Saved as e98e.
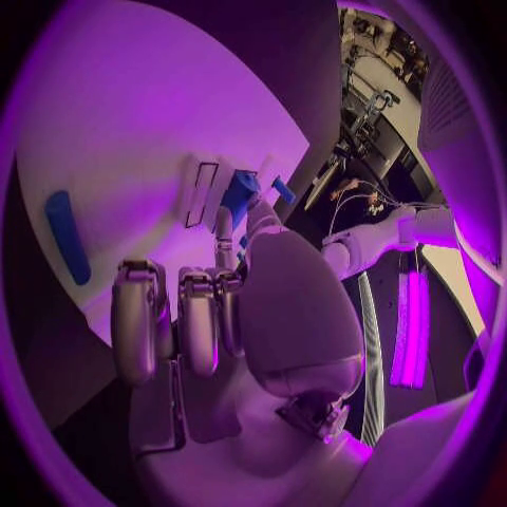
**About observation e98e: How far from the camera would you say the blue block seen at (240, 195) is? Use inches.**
4.9 inches

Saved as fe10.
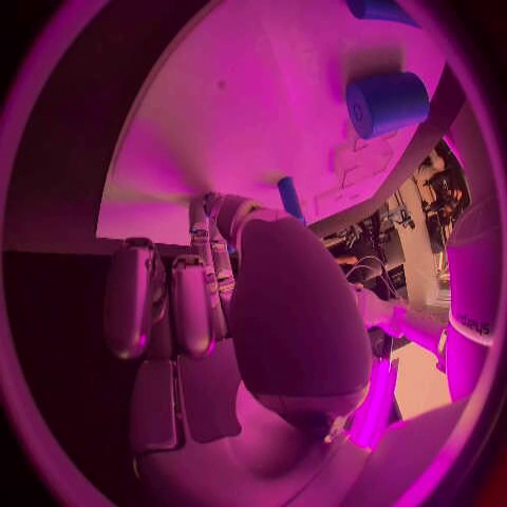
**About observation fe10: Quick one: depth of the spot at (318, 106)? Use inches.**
2.8 inches

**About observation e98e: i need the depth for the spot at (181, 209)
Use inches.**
4.6 inches

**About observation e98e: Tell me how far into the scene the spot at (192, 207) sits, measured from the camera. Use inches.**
4.4 inches

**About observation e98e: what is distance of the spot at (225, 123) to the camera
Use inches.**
3.7 inches

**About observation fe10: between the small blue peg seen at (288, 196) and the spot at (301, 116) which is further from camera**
the small blue peg seen at (288, 196)

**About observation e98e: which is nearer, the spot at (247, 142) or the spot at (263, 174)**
the spot at (247, 142)

